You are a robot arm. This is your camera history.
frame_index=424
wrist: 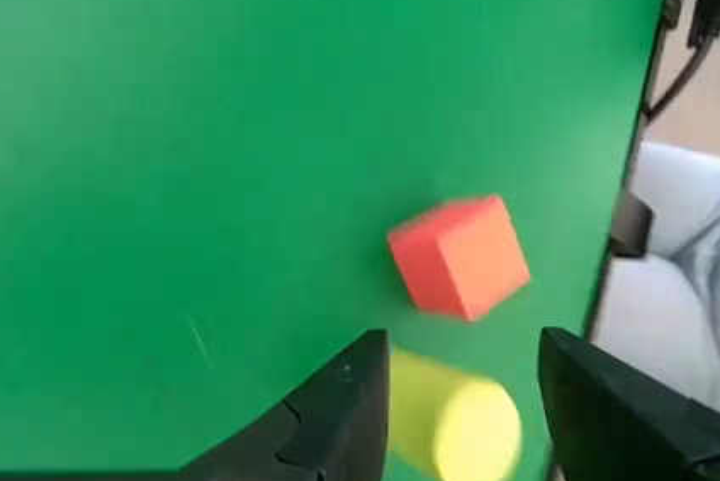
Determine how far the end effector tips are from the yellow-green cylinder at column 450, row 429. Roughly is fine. 3 centimeters
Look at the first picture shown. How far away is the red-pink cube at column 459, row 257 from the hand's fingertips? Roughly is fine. 7 centimeters
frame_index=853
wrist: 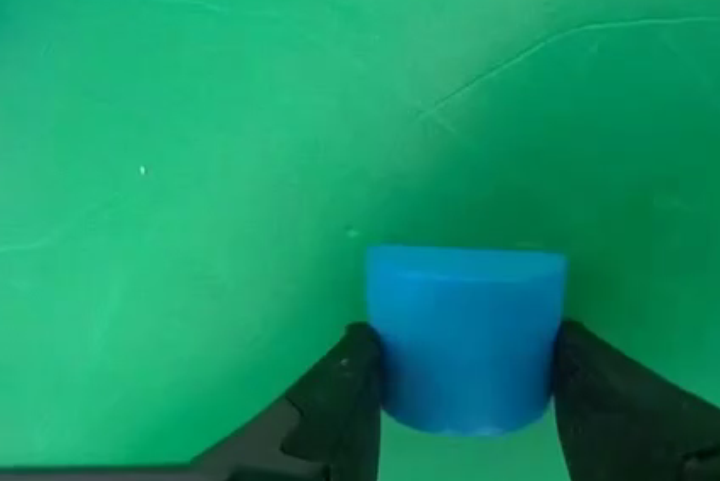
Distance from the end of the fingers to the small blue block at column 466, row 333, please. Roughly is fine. 2 centimeters
